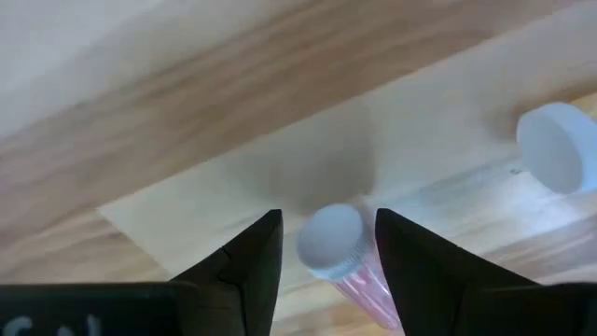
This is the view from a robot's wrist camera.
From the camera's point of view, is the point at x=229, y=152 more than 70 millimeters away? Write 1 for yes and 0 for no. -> 1
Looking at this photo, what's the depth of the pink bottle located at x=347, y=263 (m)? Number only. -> 0.099
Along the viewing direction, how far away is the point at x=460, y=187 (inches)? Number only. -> 4.4
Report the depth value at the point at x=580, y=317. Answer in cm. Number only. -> 3.6
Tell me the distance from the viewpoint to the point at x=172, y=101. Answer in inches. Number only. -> 3.4
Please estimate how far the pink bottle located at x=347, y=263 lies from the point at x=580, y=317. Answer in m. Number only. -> 0.067
